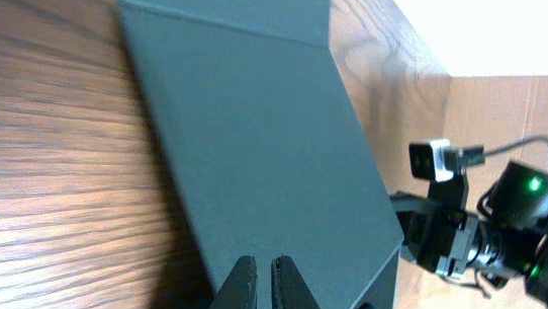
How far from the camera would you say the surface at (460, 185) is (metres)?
0.335 m or so.
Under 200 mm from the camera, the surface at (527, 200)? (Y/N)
N
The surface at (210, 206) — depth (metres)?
Roughly 0.146 m from the viewpoint.
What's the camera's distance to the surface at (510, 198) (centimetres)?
Approximately 33.2 cm.
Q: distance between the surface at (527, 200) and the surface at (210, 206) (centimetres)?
Just about 32.9 cm.
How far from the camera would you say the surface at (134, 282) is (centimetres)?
The surface at (134, 282) sits about 16.6 cm away.
